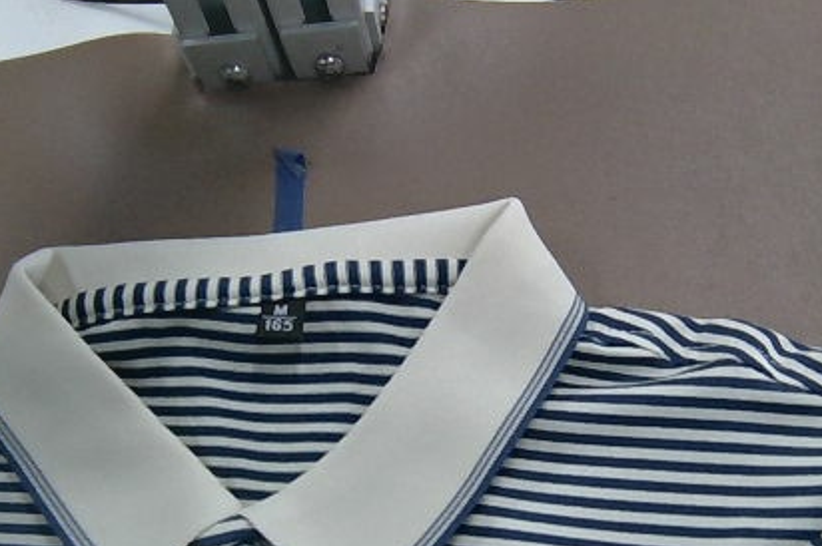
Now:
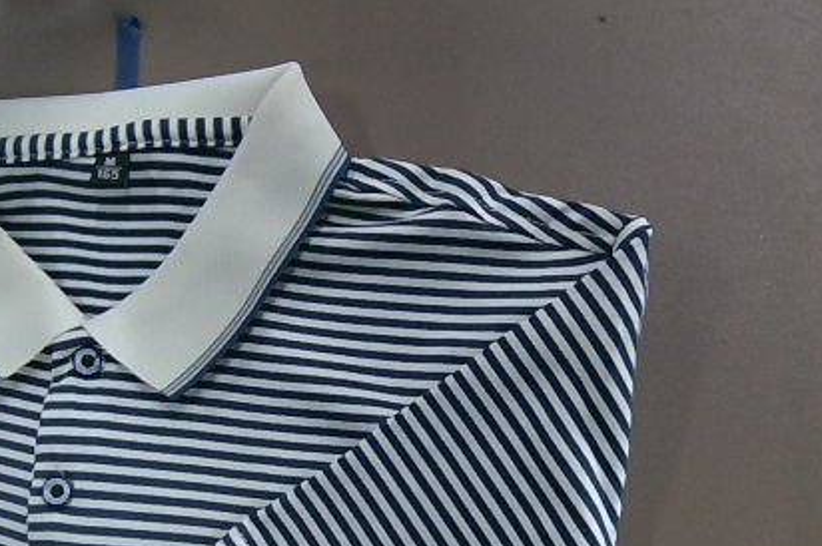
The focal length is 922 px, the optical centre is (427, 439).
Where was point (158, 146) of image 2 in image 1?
[344, 292]
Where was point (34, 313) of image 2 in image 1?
[173, 500]
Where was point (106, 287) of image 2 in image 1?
[267, 467]
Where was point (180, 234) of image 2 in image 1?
[370, 399]
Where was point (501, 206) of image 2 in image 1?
[793, 362]
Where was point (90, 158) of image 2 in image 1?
[254, 307]
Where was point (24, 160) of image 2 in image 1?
[168, 309]
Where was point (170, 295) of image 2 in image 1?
[360, 476]
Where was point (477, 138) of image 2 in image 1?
[742, 285]
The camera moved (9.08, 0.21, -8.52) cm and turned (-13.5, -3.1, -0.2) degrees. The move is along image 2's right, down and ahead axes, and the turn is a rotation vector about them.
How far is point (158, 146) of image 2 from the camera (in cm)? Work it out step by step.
In image 1: (344, 292)
Lens distortion: small
Without the rotation = (344, 292) rotated by (13.5, 3.1, 0.2) degrees = (391, 57)
Disparity in x = 391 − 158 = 233 px
Pixels from centre = 391 − 427 = -36 px
Depth = (focal length × move right − pixels from centre × move ahead) ÷ disparity = (922 × 9.08 − (-36) × (-8.52)) ÷ 233 = (8371.76 − 306.72) ÷ 233 = 8065.04 ÷ 233 = 34.6 cm
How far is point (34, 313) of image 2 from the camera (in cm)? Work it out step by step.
In image 1: (173, 500)
Lens distortion: small
Without the rotation = (173, 500) rotated by (13.5, 3.1, 0.2) degrees = (224, 281)
Disparity in x = 224 − 34 = 190 px
Pixels from centre = 224 − 427 = -203 px
Depth = (focal length × move right − pixels from centre × move ahead) ÷ disparity = (922 × 9.08 − (-203) × (-8.52)) ÷ 190 = (8371.76 − 1729.56) ÷ 190 = 6642.2 ÷ 190 = 35.0 cm
